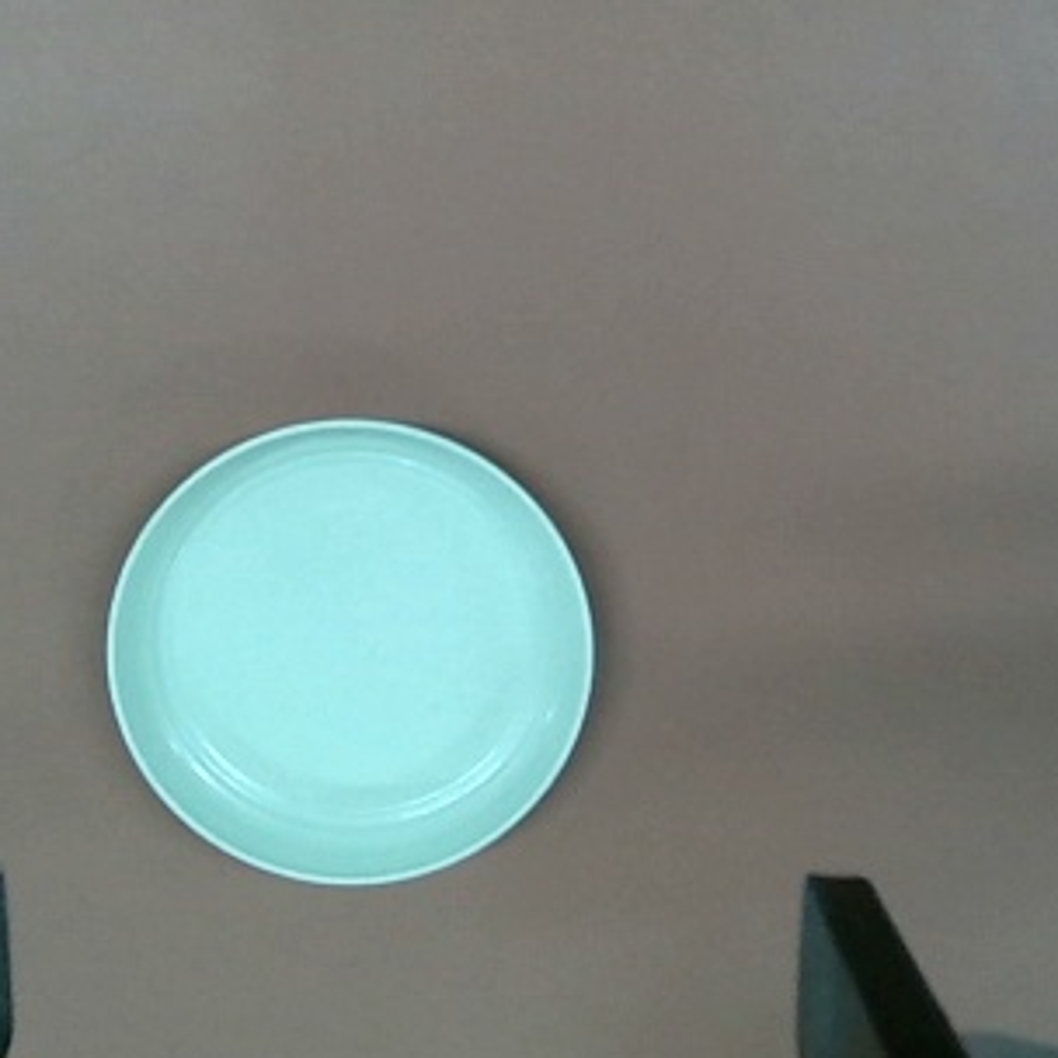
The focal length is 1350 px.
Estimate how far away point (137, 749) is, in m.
0.553
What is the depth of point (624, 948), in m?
0.601
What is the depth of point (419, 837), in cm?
57.4
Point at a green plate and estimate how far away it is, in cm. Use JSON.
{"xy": [353, 649], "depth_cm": 57.2}
